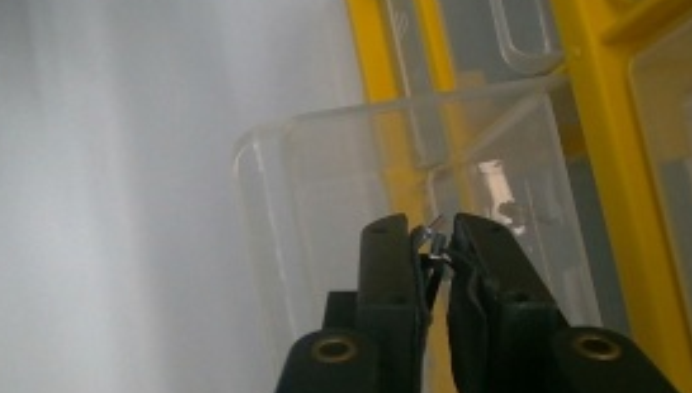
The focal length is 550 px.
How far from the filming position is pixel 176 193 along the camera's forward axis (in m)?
0.32

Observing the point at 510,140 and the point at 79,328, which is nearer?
the point at 510,140

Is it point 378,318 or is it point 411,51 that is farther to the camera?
point 411,51

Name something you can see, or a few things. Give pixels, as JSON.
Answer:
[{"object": "pulled-out drawer", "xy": [404, 176]}]

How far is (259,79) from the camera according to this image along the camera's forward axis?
1.080 feet

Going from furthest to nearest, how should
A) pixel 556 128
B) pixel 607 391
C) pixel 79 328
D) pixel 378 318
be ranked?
pixel 79 328 > pixel 556 128 > pixel 378 318 > pixel 607 391

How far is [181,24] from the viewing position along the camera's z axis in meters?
0.33

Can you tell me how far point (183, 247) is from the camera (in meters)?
0.31

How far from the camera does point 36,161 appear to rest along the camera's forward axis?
0.31 metres

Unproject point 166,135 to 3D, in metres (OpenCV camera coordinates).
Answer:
(-0.101, -0.034, 0.319)

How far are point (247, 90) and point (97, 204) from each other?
0.10 m

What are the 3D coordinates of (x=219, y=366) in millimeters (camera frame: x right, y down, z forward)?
(-70, 94, 304)

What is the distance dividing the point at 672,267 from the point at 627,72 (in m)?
0.04

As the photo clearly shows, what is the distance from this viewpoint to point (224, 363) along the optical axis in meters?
0.30

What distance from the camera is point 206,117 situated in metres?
0.32

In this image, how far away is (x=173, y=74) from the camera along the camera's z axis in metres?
0.32

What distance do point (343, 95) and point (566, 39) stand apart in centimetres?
21.3

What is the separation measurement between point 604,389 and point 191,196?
0.28 m
